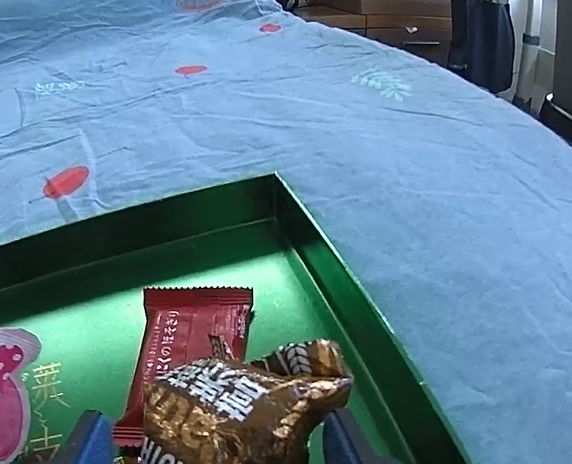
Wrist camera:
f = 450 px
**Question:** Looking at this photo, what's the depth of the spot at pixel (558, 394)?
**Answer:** 16.3 cm, roughly.

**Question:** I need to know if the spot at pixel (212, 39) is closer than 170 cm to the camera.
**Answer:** Yes.

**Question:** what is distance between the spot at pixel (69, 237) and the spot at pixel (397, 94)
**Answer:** I'd say 35.8 cm.

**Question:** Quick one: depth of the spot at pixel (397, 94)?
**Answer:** Roughly 45.6 cm.

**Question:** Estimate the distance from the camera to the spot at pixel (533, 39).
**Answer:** About 138.7 cm.

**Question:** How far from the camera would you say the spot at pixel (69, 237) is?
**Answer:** It's roughly 24.1 cm from the lens.

